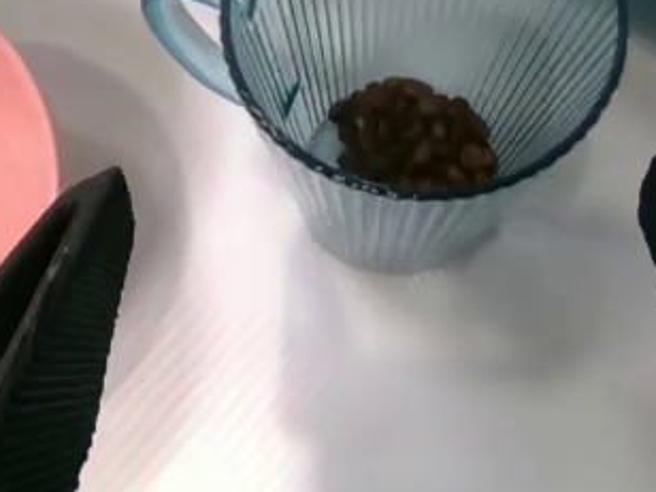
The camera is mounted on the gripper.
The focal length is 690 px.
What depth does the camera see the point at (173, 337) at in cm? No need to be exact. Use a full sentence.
The point at (173, 337) sits 23 centimeters from the camera.
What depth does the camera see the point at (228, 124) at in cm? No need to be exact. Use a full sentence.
The point at (228, 124) sits 25 centimeters from the camera.
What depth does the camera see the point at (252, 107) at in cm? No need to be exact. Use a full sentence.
The point at (252, 107) sits 14 centimeters from the camera.
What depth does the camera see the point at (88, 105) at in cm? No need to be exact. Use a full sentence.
The point at (88, 105) sits 26 centimeters from the camera.
